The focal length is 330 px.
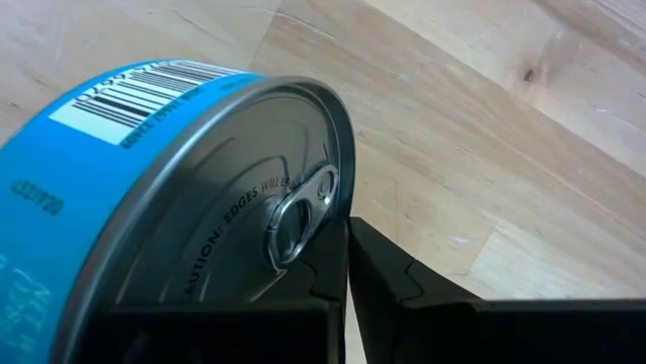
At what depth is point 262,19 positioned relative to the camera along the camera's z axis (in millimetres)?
109

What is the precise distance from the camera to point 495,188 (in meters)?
0.129

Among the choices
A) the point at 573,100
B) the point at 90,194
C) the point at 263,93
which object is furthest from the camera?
the point at 573,100

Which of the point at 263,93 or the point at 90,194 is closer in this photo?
the point at 90,194

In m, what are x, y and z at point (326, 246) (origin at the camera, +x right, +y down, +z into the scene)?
(0.001, 0.017, 0.083)

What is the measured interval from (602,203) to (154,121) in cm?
16.8

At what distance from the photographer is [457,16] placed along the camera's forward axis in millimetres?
116

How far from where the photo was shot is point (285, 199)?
10.2 cm

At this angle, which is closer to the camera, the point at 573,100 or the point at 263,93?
the point at 263,93

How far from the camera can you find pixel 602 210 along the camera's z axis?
136 mm

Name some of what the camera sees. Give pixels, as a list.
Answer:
- blue-labelled can [152,216]

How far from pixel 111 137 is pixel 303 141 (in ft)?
0.175

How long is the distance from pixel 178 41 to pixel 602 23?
15.4 centimetres

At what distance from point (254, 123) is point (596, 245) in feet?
0.498

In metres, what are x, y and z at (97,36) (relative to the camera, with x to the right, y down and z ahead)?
(-0.072, -0.045, 0.104)

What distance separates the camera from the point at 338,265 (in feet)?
0.240

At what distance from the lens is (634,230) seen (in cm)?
14.0

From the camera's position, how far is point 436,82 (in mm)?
119
